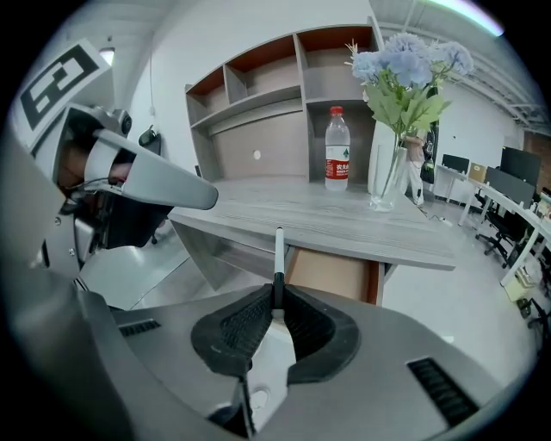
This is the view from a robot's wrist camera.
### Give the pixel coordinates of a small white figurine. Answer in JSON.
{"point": null}

### Check which of the spot at pixel (180, 236) and the spot at pixel (269, 188) is farther from the camera. Answer in JSON.
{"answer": "spot at pixel (180, 236)"}

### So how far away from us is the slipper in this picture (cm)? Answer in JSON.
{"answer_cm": null}

### From the camera's point of view, is the spot at pixel (180, 269) more than 160 centimeters away? Answer in JSON.
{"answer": false}

### Give me the depth of the drawer. Use cm. Answer in JSON.
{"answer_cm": 26.3}

